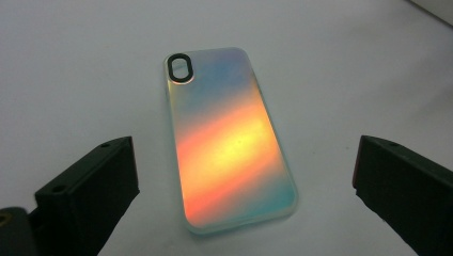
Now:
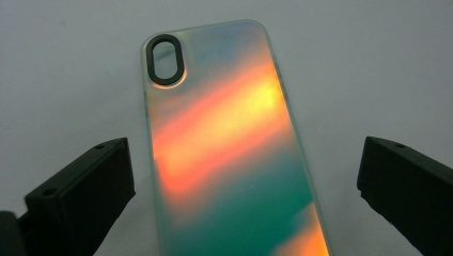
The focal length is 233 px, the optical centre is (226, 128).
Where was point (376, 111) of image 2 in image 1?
[321, 103]
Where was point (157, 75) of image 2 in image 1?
[175, 76]
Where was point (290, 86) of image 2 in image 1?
[264, 87]
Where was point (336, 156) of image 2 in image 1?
[295, 128]
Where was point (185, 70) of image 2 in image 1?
[193, 74]
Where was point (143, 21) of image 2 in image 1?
[164, 45]
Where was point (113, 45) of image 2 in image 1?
[144, 58]
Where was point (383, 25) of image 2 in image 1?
[323, 55]
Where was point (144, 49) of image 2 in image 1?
[166, 62]
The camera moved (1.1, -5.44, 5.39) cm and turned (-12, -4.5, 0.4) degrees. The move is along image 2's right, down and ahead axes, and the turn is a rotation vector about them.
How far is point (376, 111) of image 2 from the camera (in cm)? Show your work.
Match in image 1: (321, 103)
Lens distortion: small
Without the rotation = (321, 103) rotated by (12, 4.5, -0.4) degrees = (348, 49)
Parallax in y = 49 - 111 = -62 px
Pixels from centre = 49 - 128 = -79 px
Depth = (focal length · move down - pixels from centre · move ahead) / parallax = (233 · (-5.44) - (-79) · 5.39) / (-62) = (-1267.52 - (-425.81)) / (-62) = -841.71 / (-62) = 13.6 cm
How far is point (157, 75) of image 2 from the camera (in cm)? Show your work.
Match in image 1: (175, 76)
Lens distortion: small
Without the rotation = (175, 76) rotated by (12, 4.5, -0.4) degrees = (190, 23)
Parallax in y = 23 - 75 = -52 px
Pixels from centre = 23 - 128 = -105 px
Depth = (focal length · move down - pixels from centre · move ahead) / parallax = (233 · (-5.44) - (-105) · 5.39) / (-52) = (-1267.52 - (-565.95)) / (-52) = -701.57 / (-52) = 13.5 cm
